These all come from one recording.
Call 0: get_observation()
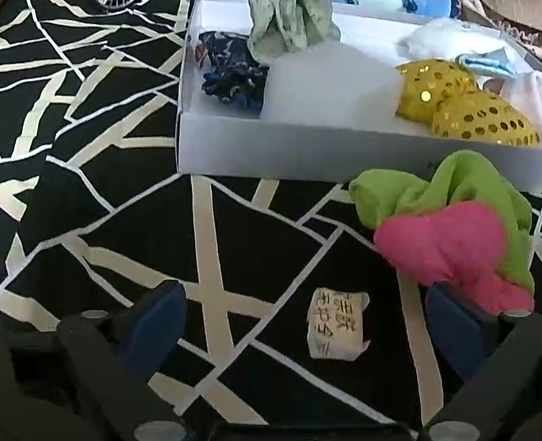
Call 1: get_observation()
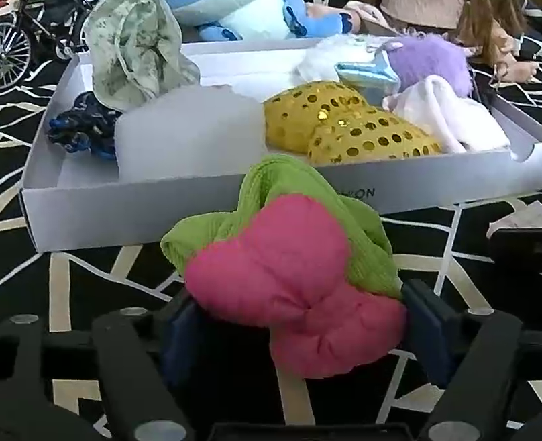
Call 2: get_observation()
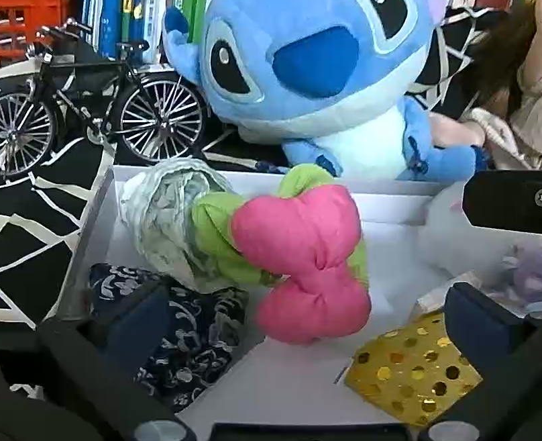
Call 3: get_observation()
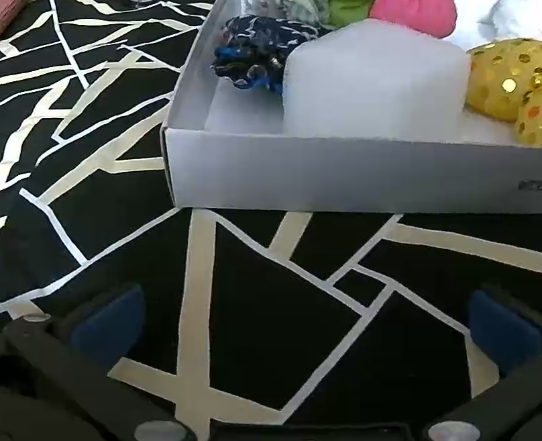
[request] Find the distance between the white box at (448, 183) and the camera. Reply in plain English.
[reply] The distance between the lens and the white box at (448, 183) is 17.8cm.
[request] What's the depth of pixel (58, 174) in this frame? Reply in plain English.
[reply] In camera coordinates, pixel (58, 174) has a depth of 20.8cm.
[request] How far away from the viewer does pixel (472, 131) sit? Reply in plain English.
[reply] The camera is separated from pixel (472, 131) by 22.7cm.
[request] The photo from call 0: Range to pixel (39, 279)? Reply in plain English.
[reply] The distance from the camera to pixel (39, 279) comes out to 18.7cm.
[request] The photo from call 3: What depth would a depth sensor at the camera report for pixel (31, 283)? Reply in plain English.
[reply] Looking through the camera, pixel (31, 283) is about 16.4cm away.
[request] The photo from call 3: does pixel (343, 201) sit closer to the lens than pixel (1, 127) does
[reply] yep
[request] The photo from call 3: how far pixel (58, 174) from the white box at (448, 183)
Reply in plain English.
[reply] The actual distance between pixel (58, 174) and the white box at (448, 183) is close to 16.3cm.
